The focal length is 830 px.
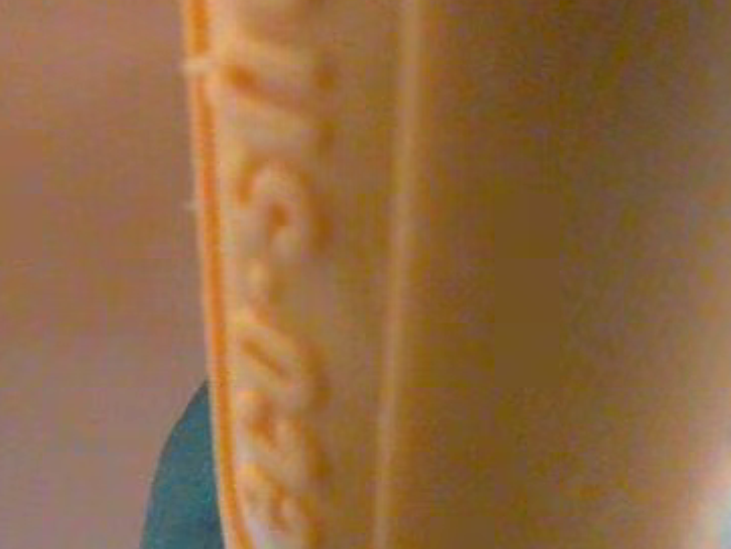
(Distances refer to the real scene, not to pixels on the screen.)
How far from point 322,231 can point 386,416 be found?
14 millimetres

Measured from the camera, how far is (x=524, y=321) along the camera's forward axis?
0.055 metres

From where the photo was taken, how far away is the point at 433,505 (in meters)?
0.061

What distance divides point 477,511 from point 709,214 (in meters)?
0.026

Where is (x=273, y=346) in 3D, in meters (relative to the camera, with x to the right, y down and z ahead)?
(-0.007, 0.005, 0.063)

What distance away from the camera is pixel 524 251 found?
5.3 cm

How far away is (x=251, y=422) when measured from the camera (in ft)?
0.221

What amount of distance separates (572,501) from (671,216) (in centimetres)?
2.2

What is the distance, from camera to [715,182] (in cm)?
5.1

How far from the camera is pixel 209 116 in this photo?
0.060 meters

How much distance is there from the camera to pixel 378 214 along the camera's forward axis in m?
0.055

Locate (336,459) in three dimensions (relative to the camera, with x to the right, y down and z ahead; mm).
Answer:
(-2, 14, 63)

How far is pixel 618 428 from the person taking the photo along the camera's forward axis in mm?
58

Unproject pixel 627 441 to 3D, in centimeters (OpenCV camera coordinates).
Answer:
(1.8, 1.1, 5.9)

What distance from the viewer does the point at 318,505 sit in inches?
2.57
